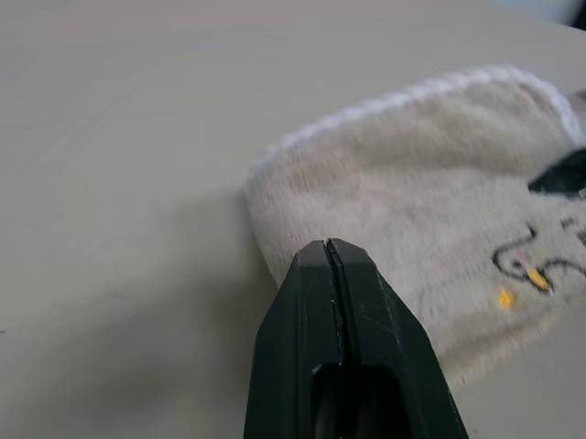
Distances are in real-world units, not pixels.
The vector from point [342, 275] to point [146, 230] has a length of 13 centimetres.
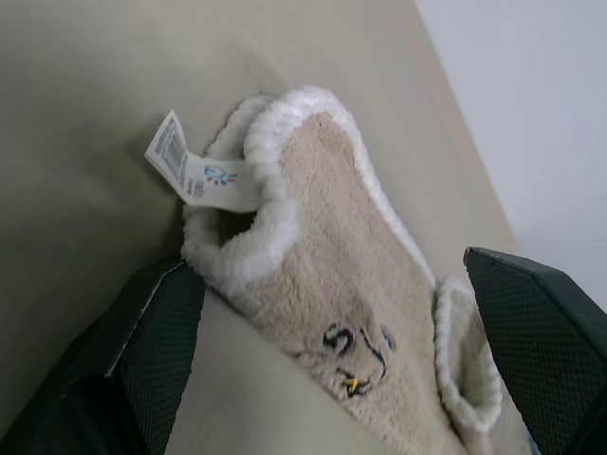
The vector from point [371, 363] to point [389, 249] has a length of 6 centimetres.
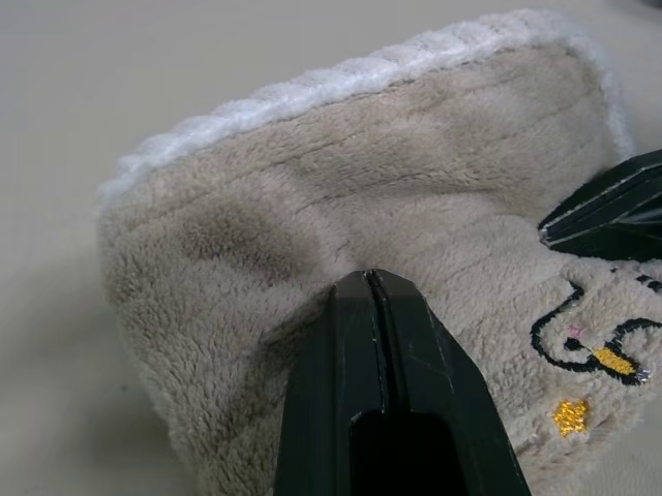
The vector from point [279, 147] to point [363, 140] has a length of 2 centimetres.
